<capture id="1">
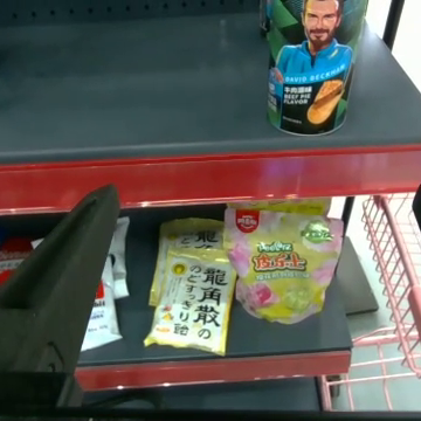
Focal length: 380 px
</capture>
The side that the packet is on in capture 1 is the right.
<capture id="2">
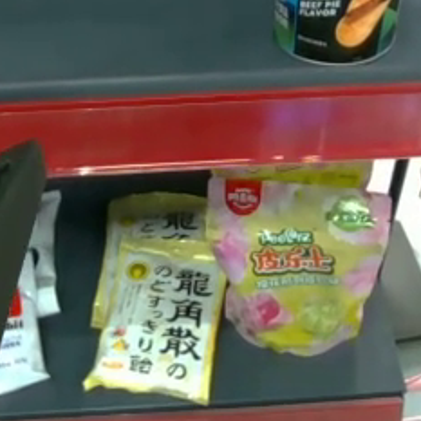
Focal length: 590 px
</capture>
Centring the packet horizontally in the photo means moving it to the left.
